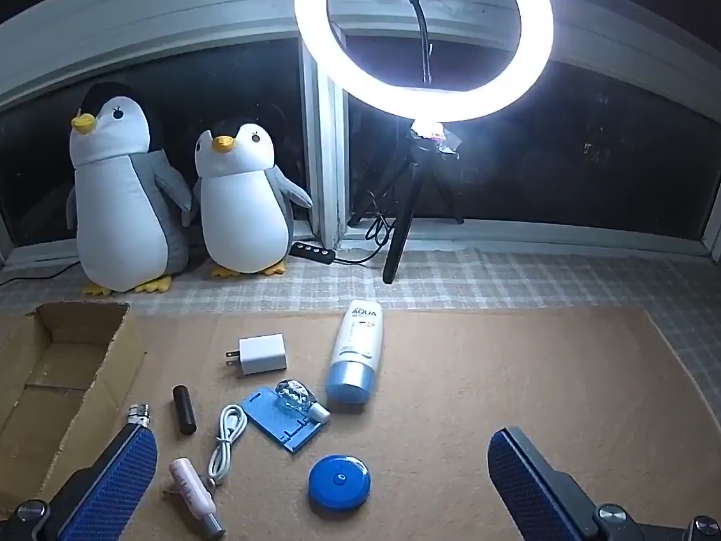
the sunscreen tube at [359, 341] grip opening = 4.6 cm.
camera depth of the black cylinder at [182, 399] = 36.3 cm.
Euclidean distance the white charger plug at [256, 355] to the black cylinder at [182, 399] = 8.7 cm.
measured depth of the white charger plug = 39.5 cm.
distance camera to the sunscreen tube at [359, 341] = 39.7 cm.
